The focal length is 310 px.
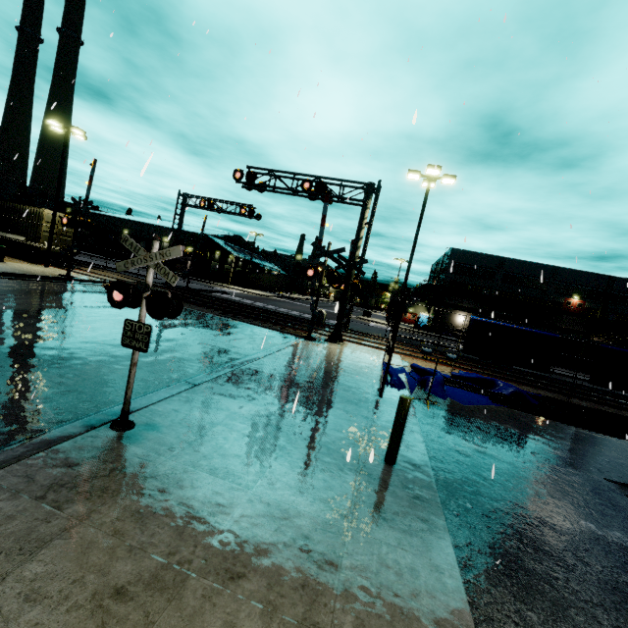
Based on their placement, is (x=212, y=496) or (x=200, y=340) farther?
(x=200, y=340)

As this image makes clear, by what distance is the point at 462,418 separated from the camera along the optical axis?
9383mm

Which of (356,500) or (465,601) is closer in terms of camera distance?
(465,601)

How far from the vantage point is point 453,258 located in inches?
2153

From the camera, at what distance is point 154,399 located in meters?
5.80

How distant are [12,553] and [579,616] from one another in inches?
218

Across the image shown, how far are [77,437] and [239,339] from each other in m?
9.96

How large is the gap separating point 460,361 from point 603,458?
12973 mm

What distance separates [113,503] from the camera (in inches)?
130

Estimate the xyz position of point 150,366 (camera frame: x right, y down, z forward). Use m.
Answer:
(-4.31, 1.38, 8.28)

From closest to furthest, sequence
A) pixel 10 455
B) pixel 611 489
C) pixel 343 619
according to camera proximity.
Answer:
pixel 343 619 < pixel 10 455 < pixel 611 489

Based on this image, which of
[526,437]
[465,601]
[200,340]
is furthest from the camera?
[200,340]

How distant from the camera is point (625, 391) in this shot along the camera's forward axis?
14375 millimetres

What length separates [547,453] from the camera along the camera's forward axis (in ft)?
26.3

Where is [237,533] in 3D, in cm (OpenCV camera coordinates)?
(-79, 229, 328)

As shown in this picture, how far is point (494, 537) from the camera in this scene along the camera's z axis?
14.2ft

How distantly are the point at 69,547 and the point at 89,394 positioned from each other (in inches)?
157

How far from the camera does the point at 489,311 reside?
52.6m

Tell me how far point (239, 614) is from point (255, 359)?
7.83 m

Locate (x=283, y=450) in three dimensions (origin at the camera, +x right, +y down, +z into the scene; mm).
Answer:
(-499, 2212, 5074)

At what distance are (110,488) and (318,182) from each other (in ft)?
52.7

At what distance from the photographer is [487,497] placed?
5.30 metres

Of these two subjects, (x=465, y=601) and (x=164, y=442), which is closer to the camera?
(x=465, y=601)
